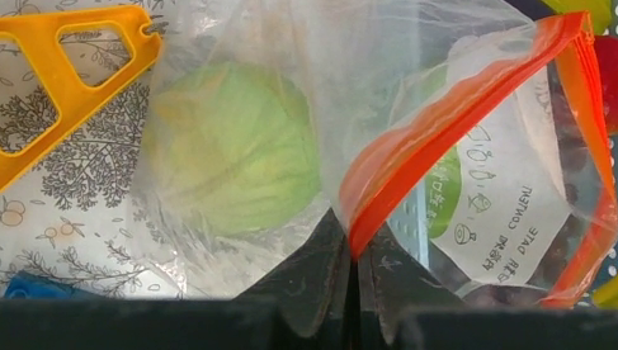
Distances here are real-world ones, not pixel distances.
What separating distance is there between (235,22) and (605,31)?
0.919 feet

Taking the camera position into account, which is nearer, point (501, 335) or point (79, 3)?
point (501, 335)

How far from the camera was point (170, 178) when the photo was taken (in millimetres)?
347

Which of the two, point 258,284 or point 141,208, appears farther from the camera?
point 141,208

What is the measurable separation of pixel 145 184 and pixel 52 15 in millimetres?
110

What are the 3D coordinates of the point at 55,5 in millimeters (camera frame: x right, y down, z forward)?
(-150, -101, 334)

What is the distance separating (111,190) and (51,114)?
5.7 cm

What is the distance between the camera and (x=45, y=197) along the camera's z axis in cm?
34.1

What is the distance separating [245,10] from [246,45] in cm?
2.3

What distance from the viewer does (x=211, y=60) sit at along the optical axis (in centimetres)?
34.8

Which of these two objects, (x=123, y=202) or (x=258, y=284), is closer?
(x=258, y=284)

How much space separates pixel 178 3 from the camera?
1.151 ft

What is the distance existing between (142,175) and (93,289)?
0.075 meters

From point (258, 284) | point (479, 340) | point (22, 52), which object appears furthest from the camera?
point (22, 52)

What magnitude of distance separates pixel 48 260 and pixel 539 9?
0.349 m

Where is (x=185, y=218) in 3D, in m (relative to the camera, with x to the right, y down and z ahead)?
(-0.076, 0.027, 0.353)

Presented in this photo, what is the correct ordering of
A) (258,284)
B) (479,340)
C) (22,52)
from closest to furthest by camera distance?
(479,340) → (258,284) → (22,52)

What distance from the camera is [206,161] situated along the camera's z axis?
346mm

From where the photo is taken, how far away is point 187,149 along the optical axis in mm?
345

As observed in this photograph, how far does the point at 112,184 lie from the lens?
1.147ft

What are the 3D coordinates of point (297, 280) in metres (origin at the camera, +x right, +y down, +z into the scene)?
(-0.002, 0.017, 0.092)

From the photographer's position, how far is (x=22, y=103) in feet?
1.095

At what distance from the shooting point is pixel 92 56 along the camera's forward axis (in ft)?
1.119
